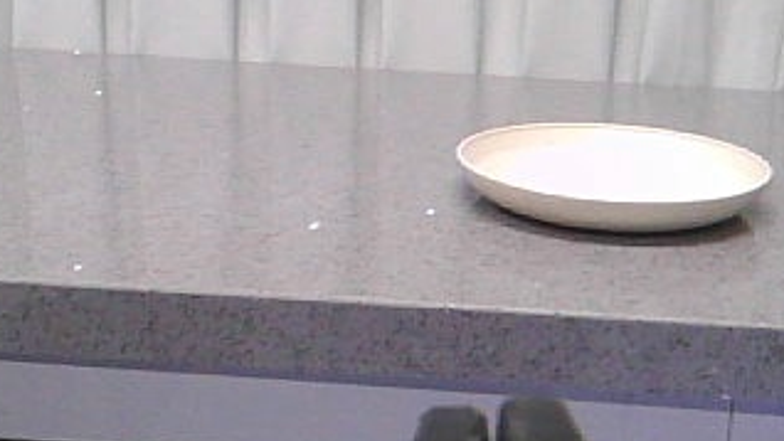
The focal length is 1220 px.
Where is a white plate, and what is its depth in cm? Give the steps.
Pixel: (578, 176)
Opposite edges: (469, 177), (770, 177)
Apparent span = 770 - 469 = 301 px
Real span ≈ 18.8 cm
Distance from the camera = focal length · real span / apparent span = 1220 · 18.8 / 301 = 76.2 cm
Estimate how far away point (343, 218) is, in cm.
71.5
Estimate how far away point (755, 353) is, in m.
0.58
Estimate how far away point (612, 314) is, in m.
0.59
